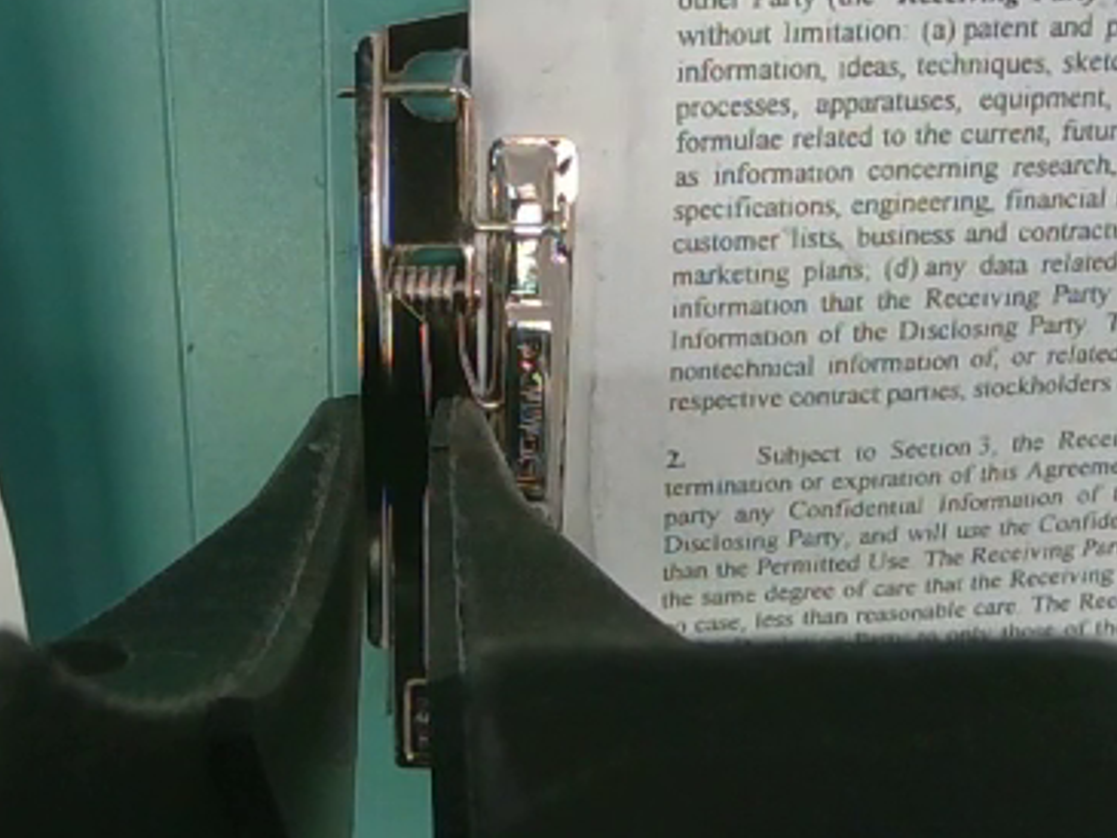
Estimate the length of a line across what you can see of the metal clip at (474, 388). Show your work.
Physical span: about 2.5 cm
Opposite edges: (365, 391), (564, 387)
Span in the image = sqrt((564 - 365)^2 + (391 - 387)^2) = 199 px
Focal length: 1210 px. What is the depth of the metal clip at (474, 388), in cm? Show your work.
Depth = focal length * physical span / span in the image = 1210 * 2.5 / 199 = 15.2 cm
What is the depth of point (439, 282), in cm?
14.2
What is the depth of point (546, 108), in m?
0.158
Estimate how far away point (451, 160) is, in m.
0.143
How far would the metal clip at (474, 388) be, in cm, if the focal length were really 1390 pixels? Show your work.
Depth = focal length * physical span / span in the image = 1390 * 2.5 / 199 = 17.5 cm
